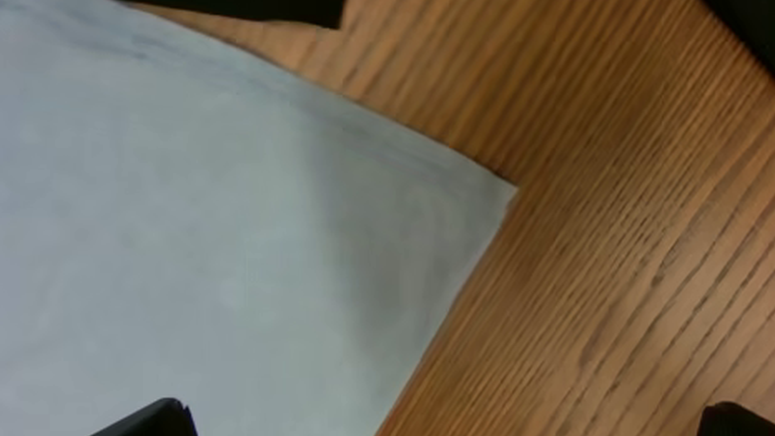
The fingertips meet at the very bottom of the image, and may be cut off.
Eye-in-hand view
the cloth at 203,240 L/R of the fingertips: left
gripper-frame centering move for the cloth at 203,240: left by 10 cm; down by 2 cm
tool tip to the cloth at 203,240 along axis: 12 cm
